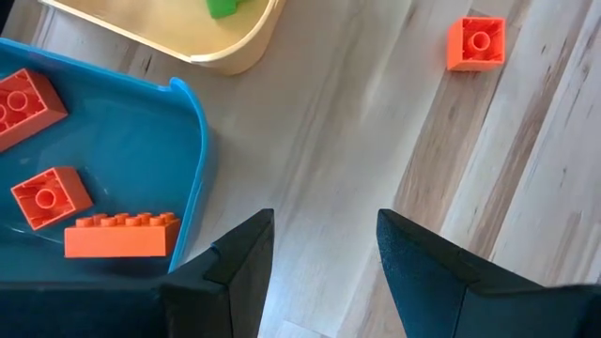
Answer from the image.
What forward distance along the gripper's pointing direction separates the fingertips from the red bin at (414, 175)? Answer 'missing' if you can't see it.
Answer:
missing
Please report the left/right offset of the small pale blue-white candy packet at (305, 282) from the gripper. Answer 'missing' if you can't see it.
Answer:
missing
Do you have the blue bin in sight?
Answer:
Yes.
